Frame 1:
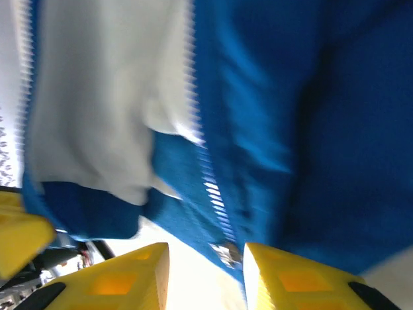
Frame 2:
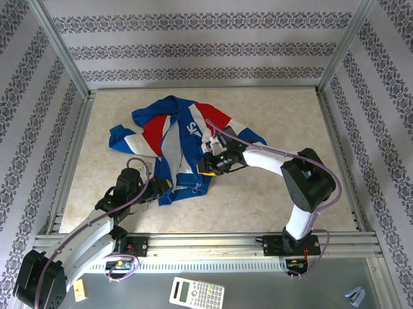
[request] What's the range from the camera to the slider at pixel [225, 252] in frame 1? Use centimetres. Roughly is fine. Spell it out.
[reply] fifteen centimetres
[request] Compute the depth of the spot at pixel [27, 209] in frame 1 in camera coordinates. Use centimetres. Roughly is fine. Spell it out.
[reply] seventeen centimetres
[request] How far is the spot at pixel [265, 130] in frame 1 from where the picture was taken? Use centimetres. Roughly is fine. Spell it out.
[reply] ten centimetres
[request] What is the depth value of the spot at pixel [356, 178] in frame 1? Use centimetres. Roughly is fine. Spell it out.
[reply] ten centimetres
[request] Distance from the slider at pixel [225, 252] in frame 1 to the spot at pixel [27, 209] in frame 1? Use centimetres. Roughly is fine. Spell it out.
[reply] thirteen centimetres
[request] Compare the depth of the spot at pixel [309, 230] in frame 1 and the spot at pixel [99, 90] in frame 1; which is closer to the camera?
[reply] the spot at pixel [309, 230] in frame 1
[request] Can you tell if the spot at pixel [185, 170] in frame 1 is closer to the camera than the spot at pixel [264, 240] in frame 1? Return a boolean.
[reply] false
